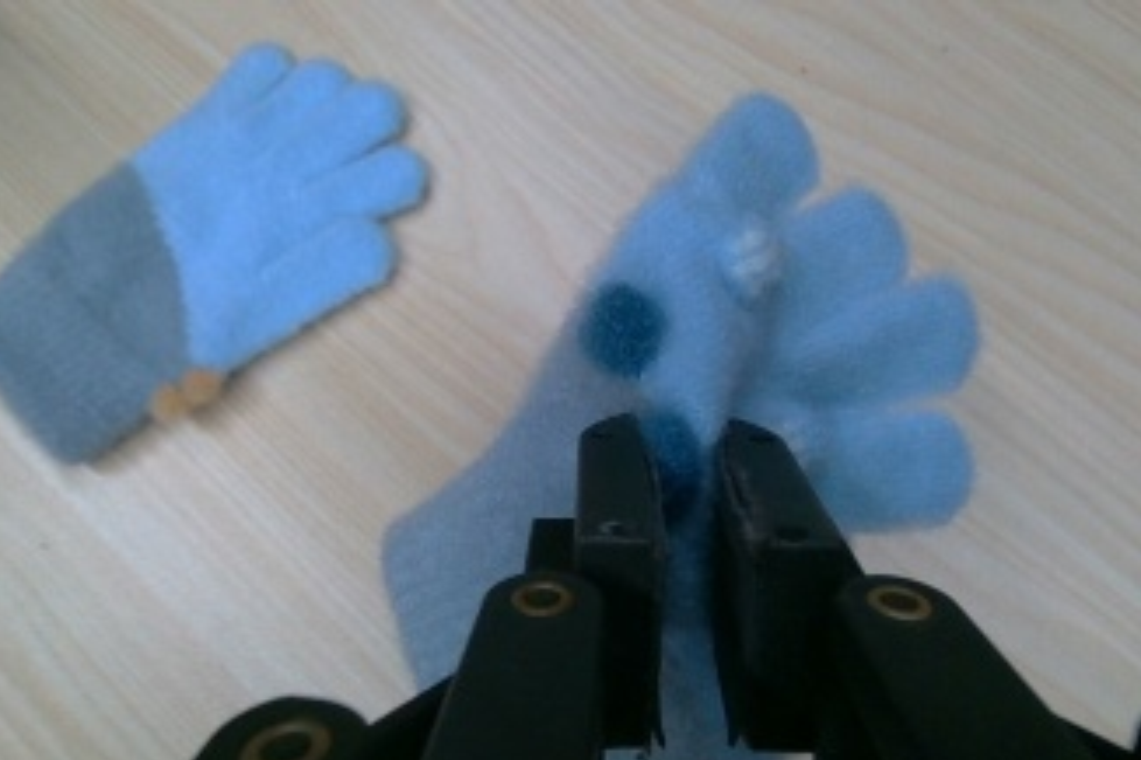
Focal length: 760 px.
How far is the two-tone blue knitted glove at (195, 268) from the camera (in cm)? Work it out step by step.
Actual span ≈ 13.6 cm
Edge pixels: (23, 418), (396, 95)
Span in pixels = √((396 - 23)² + (418 - 95)²) = 493 px
Distance = focal length × actual span / span in pixels = 760 × 13.6 / 493 = 21.0 cm
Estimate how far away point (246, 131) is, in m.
0.224
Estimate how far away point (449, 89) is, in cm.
23.8
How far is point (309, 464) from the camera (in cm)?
21.2
